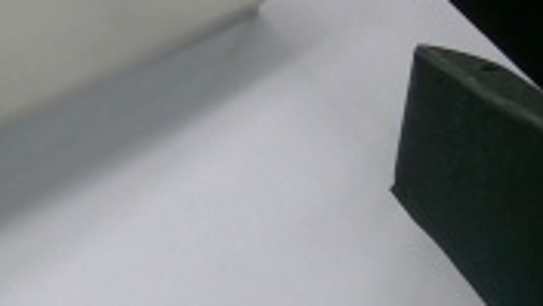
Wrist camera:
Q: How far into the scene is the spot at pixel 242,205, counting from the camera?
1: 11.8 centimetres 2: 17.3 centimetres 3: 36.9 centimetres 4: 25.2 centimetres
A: 3
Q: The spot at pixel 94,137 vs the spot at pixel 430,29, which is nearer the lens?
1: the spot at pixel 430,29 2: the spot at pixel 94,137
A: 2
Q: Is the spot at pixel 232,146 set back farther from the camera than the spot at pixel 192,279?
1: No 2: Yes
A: 2
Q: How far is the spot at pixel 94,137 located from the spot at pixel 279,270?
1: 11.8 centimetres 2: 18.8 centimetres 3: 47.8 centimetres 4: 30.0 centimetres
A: 1
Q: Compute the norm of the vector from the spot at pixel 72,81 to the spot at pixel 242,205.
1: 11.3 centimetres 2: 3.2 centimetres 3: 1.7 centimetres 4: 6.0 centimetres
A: 1
